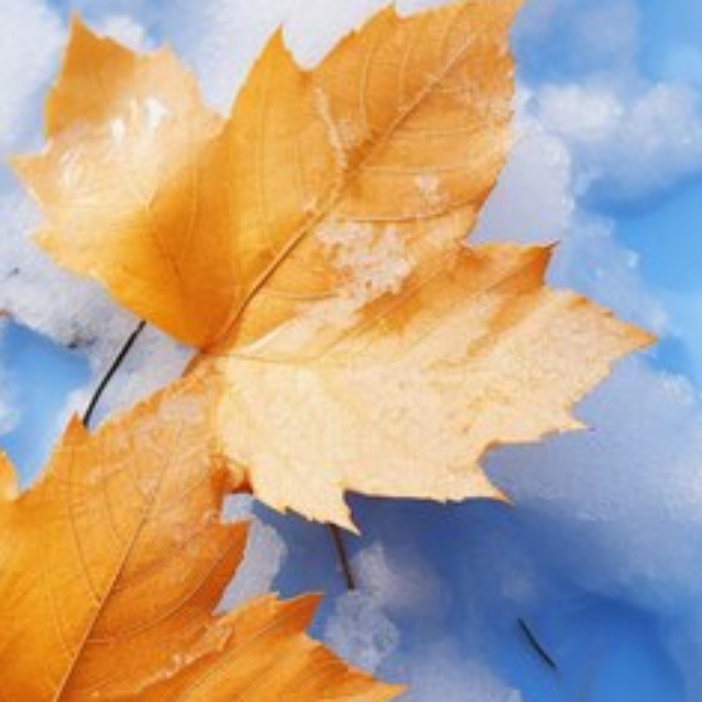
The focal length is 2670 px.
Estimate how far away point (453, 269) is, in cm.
39.8
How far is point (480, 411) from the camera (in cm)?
39.4
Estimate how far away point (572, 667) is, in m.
0.43
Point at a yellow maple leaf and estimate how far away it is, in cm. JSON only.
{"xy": [328, 254], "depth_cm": 40.0}
